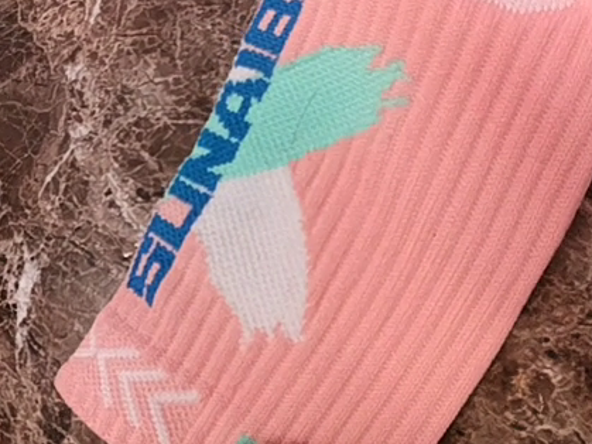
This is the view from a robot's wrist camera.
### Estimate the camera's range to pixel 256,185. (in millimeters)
110

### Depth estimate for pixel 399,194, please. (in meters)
0.100

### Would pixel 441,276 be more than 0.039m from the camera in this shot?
yep

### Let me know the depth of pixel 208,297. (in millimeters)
109

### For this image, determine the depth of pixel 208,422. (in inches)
4.1

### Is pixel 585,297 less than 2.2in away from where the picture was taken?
nope

